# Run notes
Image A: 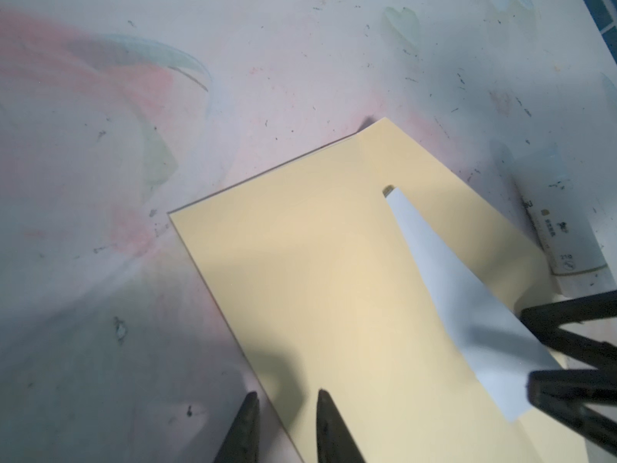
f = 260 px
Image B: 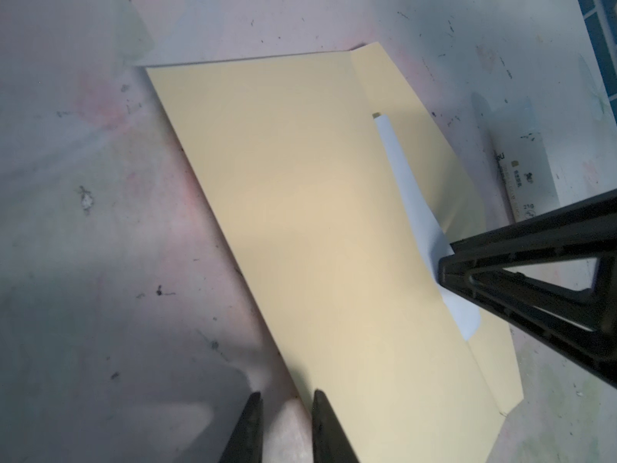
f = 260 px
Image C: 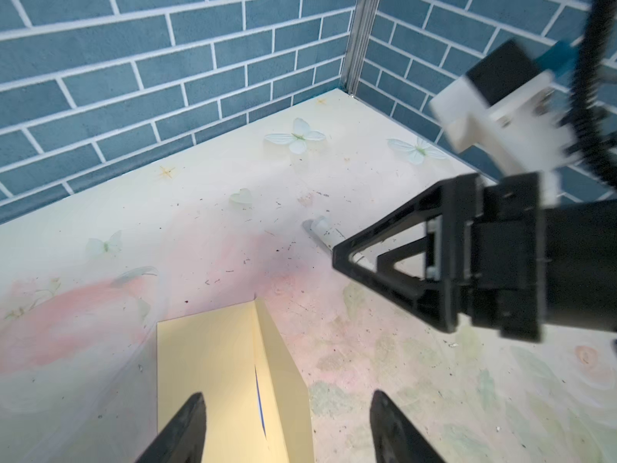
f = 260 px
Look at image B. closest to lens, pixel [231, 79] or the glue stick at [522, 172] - Pixel [231, 79].
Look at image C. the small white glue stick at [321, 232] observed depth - 14.3 inches.
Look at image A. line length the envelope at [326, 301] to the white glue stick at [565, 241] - 7.0 inches.
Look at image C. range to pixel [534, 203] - 4.7 inches.
